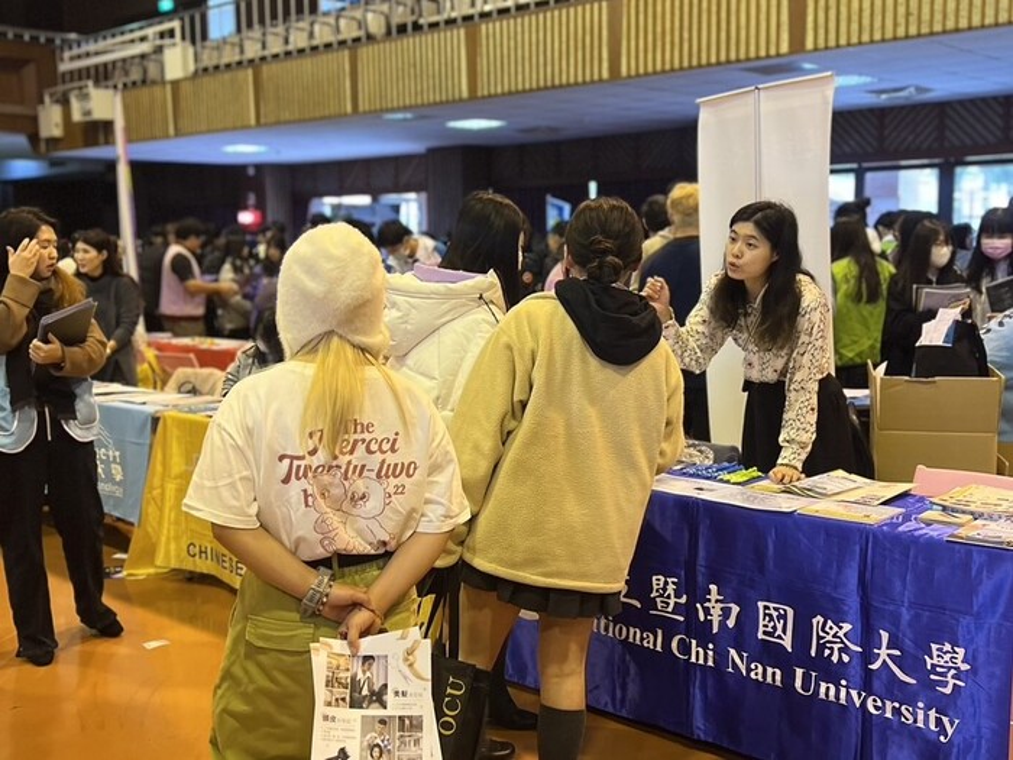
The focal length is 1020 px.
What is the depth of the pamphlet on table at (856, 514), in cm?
247.3
